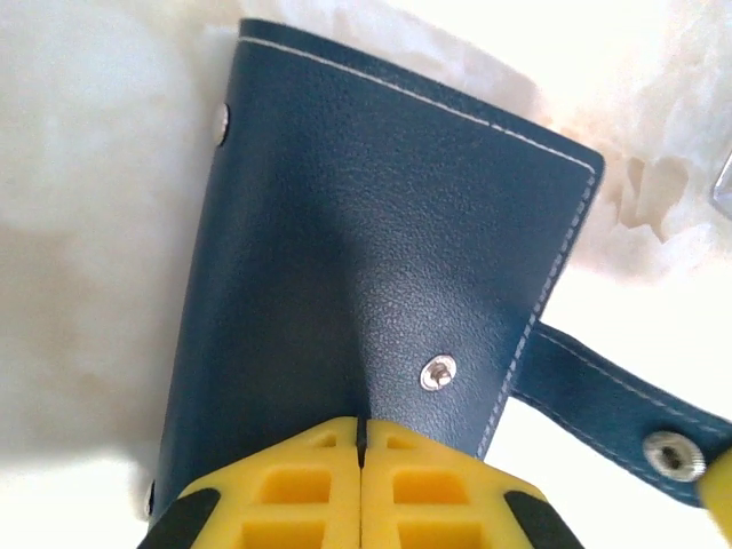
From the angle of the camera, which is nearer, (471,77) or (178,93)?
(178,93)

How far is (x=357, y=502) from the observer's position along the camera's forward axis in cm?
6.1

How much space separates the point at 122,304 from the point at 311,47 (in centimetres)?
5.4

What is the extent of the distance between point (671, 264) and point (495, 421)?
0.391ft

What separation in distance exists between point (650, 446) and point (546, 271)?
0.041 meters

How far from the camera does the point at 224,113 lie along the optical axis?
2.85 inches

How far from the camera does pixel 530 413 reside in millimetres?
160

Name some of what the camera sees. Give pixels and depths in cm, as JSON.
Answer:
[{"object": "shut card holder", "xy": [378, 229], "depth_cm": 7.9}]

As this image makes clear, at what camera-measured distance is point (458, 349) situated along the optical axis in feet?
0.310

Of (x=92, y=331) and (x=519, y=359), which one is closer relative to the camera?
(x=92, y=331)

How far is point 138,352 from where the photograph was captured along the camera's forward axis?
0.084m

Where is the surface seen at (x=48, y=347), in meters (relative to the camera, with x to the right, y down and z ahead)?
(-0.053, 0.012, 0.076)

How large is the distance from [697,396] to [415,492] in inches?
9.51

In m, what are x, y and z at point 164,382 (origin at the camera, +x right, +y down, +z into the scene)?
(-0.039, 0.021, 0.089)

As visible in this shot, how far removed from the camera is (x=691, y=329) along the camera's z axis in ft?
0.671

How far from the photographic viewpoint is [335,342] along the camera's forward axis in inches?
3.29

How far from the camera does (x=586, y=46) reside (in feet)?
0.371

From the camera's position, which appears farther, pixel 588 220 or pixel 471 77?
pixel 588 220
